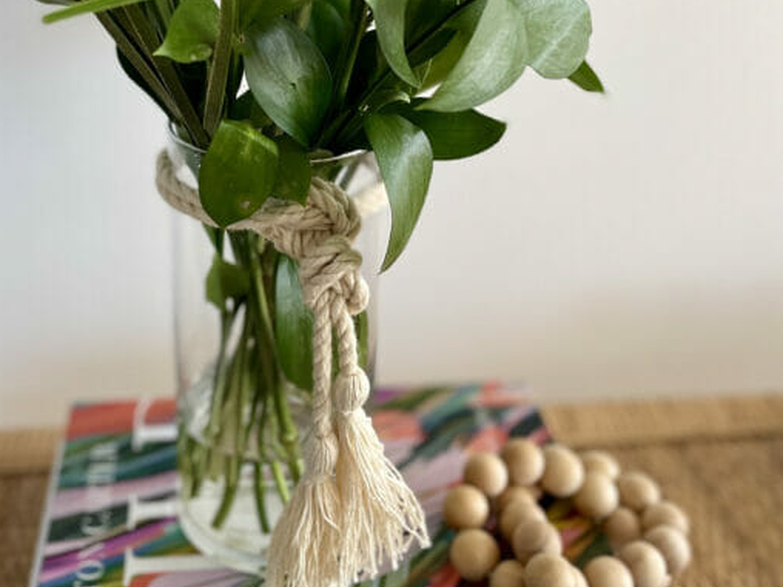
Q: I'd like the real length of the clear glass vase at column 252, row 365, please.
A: Maybe 20.8 centimetres.
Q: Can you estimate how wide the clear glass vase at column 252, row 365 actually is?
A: About 10.0 centimetres, judging by the image.
